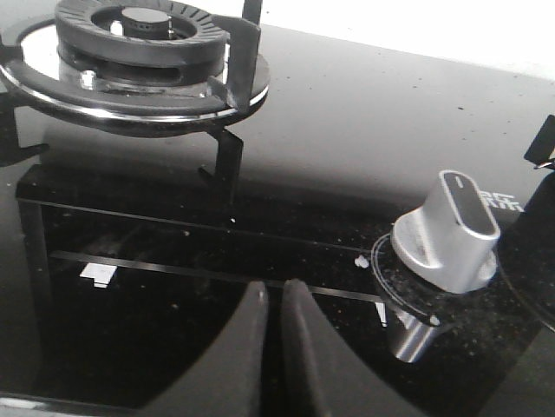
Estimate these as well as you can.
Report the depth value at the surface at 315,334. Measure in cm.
The camera is 7.9 cm from the surface at 315,334.
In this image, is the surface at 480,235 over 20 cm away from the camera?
no
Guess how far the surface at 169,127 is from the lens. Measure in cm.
It's roughly 24.8 cm from the lens.
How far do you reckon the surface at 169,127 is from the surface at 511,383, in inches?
Straight line: 8.0 in.
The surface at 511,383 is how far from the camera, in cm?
I'd say 15.0 cm.
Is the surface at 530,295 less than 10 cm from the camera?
no
